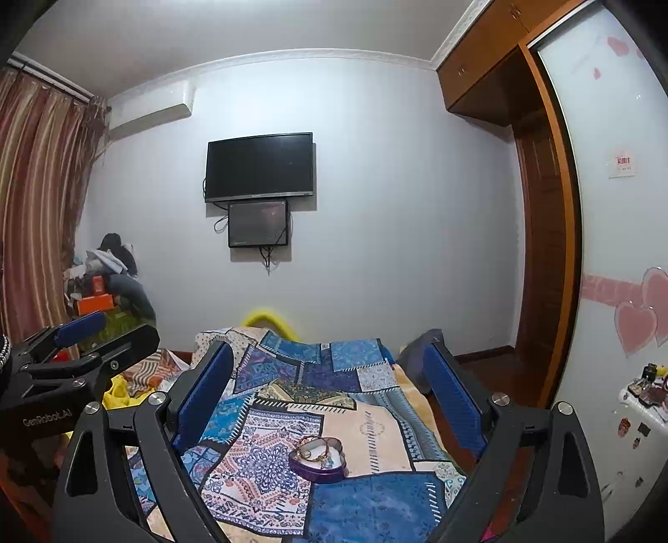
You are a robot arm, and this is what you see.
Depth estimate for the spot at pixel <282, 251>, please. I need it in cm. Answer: about 166 cm
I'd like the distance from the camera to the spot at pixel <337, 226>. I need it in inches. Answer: about 65 in
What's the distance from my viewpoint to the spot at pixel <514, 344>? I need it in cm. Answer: about 178 cm
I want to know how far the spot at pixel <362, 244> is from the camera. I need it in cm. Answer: about 167 cm
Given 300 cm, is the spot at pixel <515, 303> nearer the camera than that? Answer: yes
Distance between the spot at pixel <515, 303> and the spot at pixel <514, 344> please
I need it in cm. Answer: about 38 cm
